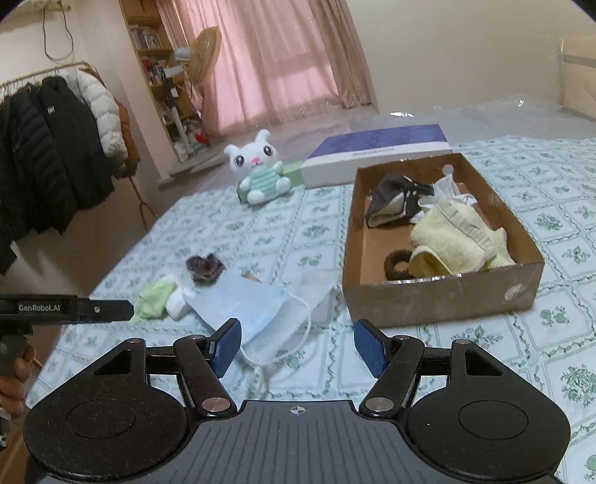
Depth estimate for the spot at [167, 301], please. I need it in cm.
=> 40.5 cm
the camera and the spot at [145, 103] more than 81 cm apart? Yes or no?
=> Yes
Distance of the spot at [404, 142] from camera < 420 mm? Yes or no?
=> No
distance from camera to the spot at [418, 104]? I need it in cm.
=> 116.4 cm
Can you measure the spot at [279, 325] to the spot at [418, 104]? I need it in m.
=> 1.365 m
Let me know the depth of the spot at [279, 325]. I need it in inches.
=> 12.0 in
